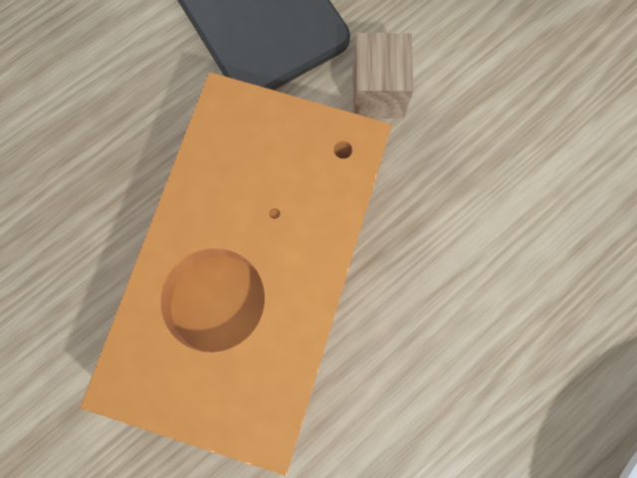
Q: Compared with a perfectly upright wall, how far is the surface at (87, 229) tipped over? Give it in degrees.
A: approximately 90°
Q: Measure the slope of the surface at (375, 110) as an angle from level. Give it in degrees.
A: approximately 90°
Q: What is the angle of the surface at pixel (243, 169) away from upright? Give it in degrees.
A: approximately 90°
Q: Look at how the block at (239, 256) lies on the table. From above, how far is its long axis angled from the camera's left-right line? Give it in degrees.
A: approximately 73°
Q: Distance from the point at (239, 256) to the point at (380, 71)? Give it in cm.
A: approximately 11.7 cm
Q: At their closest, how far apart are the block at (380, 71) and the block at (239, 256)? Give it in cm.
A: approximately 1.9 cm
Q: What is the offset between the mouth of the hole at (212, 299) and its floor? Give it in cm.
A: approximately 1.8 cm
